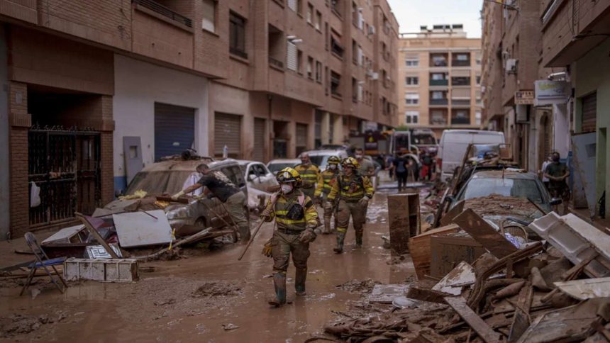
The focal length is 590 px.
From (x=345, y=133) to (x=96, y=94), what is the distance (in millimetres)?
30000

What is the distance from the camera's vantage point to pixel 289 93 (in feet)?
89.6

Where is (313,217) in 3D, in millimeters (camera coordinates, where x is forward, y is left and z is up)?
(7363, -110, -578)

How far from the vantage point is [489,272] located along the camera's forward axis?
6.10m

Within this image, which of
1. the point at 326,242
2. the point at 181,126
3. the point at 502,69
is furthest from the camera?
the point at 502,69

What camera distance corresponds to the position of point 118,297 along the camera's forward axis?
291 inches

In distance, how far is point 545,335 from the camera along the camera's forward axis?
4.53 m

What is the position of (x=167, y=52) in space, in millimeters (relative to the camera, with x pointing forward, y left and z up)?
(16609, 3851, 3334)

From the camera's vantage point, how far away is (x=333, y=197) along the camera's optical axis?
37.3ft

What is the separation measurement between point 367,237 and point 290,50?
17.0 meters

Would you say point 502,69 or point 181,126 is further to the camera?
point 502,69

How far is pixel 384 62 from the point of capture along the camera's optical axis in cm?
5725

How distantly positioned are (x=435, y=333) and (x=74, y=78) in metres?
11.0

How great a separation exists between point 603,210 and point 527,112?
14188mm

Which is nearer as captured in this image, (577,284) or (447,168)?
(577,284)

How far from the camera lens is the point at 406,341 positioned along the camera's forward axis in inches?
199

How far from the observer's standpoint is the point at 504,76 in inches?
1256

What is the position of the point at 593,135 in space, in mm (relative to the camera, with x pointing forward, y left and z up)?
(14250, -6942, 862)

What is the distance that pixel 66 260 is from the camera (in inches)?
323

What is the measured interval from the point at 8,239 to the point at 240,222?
444 centimetres

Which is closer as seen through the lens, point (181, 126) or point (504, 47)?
point (181, 126)

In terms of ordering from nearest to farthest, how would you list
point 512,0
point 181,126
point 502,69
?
point 181,126 → point 512,0 → point 502,69

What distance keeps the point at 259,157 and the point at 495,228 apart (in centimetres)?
2029
